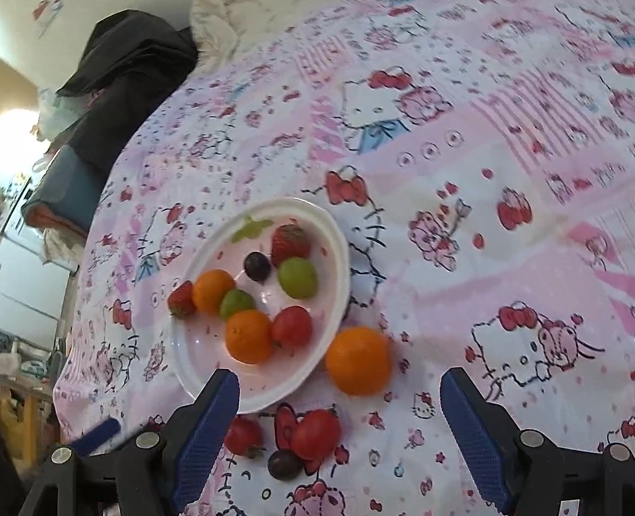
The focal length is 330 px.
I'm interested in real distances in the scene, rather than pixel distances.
- Compute the norm of the vector from the spot at column 476, row 445 to the spot at column 329, row 251. Answer in a sentence.
- As the crow flies, the spot at column 476, row 445 to the spot at column 329, row 251 is 209mm.
- what's the real distance the spot at column 449, row 198 to the spot at column 117, row 198
Answer in a sentence.
- The spot at column 449, row 198 and the spot at column 117, row 198 sit about 529mm from each other.
- I want to know how far the spot at column 117, row 198 is from the camera. Answer in a sentence.
- In camera coordinates, the spot at column 117, row 198 has a depth of 501mm.
